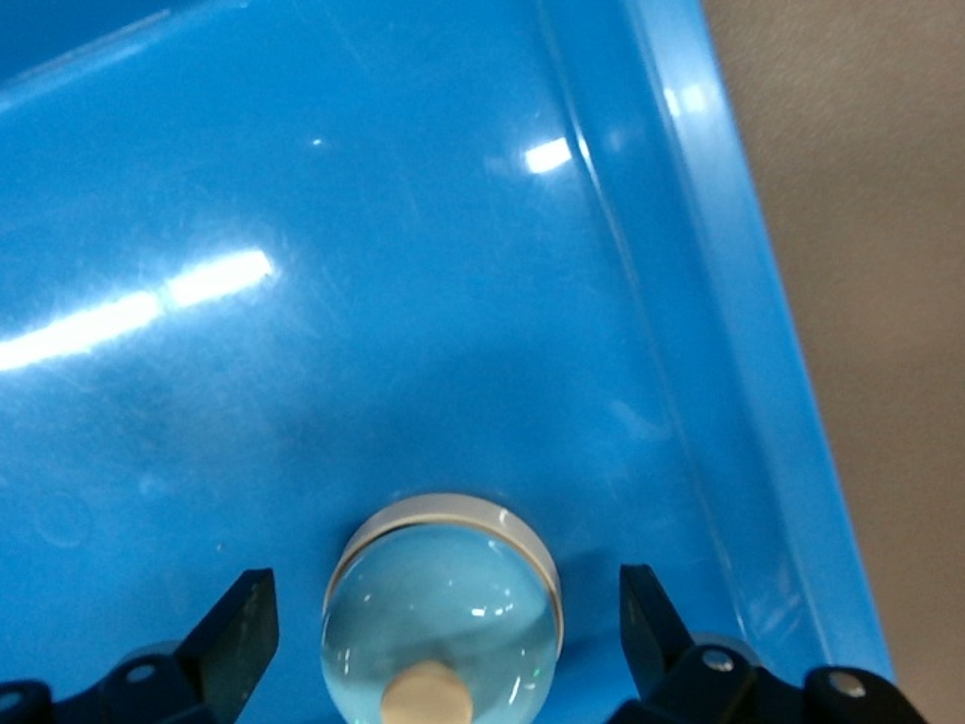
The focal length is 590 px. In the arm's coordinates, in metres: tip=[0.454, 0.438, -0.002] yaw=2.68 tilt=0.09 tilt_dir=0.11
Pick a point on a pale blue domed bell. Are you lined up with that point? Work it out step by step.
Pale blue domed bell: at (442, 628)
Where the gripper would land: (447, 576)
Gap right in the picture ≈ 0.004 m
Gap up in the picture ≈ 0.006 m, ignoring height (the point only appears below the landing spot because of the viewpoint)
Picture right, in the arm's axes = (cos(yaw), sin(yaw)) = (cos(2.68), sin(2.68)) = (-0.895, 0.445)
Picture up, in the arm's axes = (-sin(yaw), cos(yaw)) = (-0.445, -0.895)
Move = gap right * picture right + gap up * picture up = 0.004 * (-0.895, 0.445) + 0.006 * (-0.445, -0.895) = (-0.006, -0.004) m
Target = tip + move = (0.454, 0.438) + (-0.006, -0.004) = (0.448, 0.434) m
Length of the move = sqrt((-0.006)^2 + (-0.004)^2) = 0.007 m
Lined up (within 0.02 m)? 0.007 < 0.02, so yes
